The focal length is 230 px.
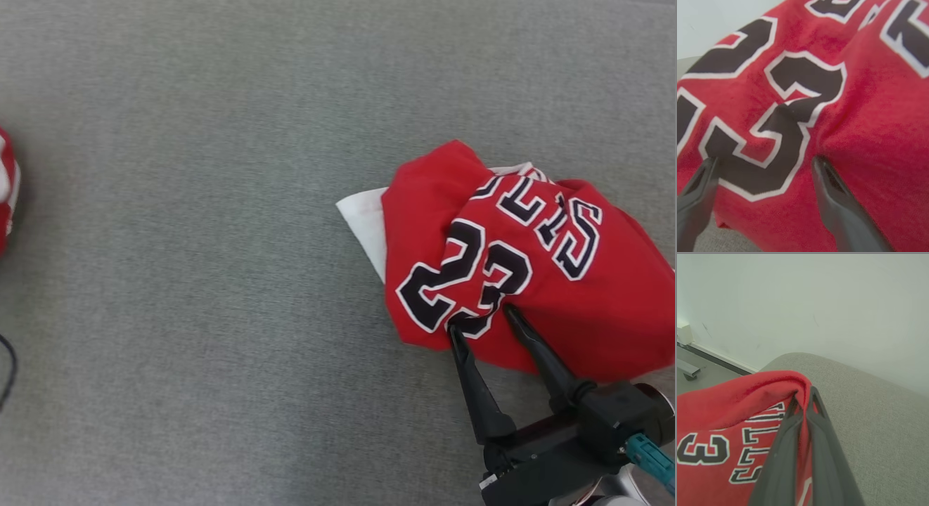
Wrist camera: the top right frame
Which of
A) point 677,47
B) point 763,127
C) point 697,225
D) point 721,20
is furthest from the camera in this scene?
point 677,47

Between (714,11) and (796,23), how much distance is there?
0.592 metres

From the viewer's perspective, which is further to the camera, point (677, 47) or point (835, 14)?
point (677, 47)

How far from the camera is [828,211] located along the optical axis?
0.269 ft

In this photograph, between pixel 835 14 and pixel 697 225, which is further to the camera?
pixel 835 14

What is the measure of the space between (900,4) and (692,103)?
0.089 metres

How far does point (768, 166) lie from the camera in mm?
99

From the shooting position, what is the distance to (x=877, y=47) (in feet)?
0.293

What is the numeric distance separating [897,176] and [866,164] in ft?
0.038

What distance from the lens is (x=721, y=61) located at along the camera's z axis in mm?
106

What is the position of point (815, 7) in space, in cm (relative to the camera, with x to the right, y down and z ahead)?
(0.6, -5.7, 12.2)

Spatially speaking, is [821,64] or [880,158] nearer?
[880,158]

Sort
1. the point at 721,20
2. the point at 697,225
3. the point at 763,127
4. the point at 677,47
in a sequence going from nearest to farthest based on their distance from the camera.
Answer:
the point at 697,225 → the point at 763,127 → the point at 721,20 → the point at 677,47

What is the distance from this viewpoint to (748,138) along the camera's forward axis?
95 millimetres

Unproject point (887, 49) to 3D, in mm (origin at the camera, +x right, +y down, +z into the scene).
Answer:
(29, -26, 88)

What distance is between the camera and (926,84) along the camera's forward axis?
0.261 ft

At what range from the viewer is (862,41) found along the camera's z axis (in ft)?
0.311

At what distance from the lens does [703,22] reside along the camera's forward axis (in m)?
0.644

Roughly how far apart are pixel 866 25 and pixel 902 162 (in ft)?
0.184

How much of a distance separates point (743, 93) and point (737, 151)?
0.082 feet

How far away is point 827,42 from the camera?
0.114 m

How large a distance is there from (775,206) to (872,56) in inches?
2.77

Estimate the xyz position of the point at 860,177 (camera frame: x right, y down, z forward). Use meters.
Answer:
(0.022, 0.020, 0.091)
